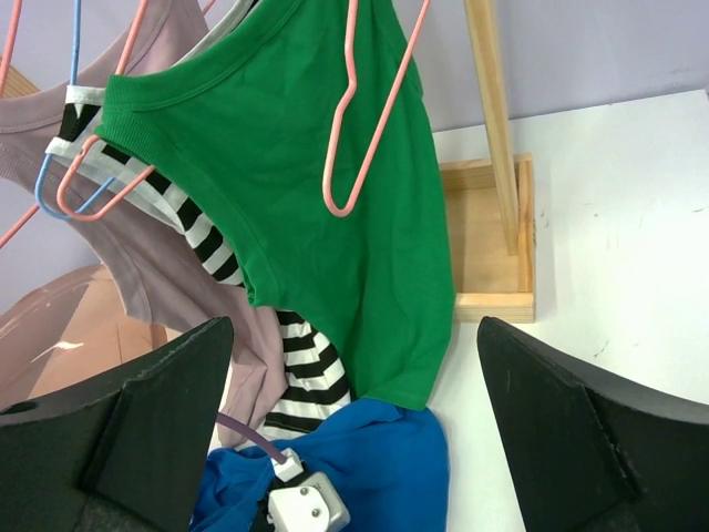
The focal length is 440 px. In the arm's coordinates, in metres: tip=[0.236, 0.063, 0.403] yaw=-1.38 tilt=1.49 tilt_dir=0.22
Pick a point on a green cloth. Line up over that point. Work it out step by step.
Green cloth: pixel (233, 124)
Spot straight below the gripper: (492, 493)
Offset right in the picture ≈ -0.119 m
Offset up in the picture ≈ 0.221 m
Picture right, in the arm's axes = (cos(yaw), sin(yaw)) = (cos(-1.38), sin(-1.38)) = (0.190, -0.982)
Picture up, in the arm's axes = (-sin(yaw), cos(yaw)) = (0.982, 0.190)
Move = offset right × picture right + offset up × picture up = -0.119 × (0.190, -0.982) + 0.221 × (0.982, 0.190) = (0.194, 0.159) m
Target = tip + move = (0.236, 0.063) + (0.194, 0.159) = (0.430, 0.222) m
Distance to move = √(0.194² + 0.159²) = 0.251 m
Lined up before the move (within 0.02 m)? 0.251 ≥ 0.02, so no
